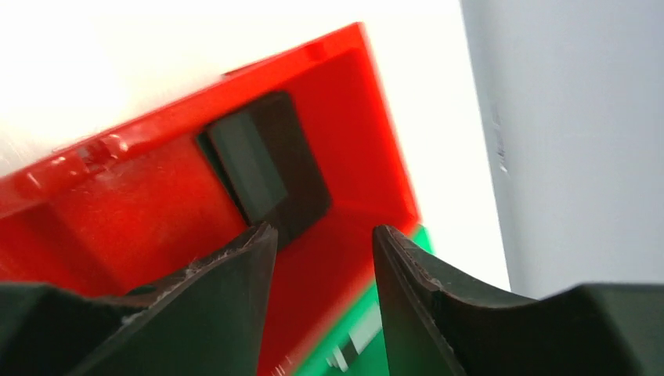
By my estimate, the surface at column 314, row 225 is 9 inches from the camera.
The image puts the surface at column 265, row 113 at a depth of 8 inches.
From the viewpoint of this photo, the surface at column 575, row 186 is 16 inches away.
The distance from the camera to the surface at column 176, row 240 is 7 inches.
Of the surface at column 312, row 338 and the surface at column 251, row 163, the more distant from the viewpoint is the surface at column 251, row 163.
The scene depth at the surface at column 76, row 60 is 6 inches.
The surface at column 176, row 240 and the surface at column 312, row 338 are 4 inches apart.
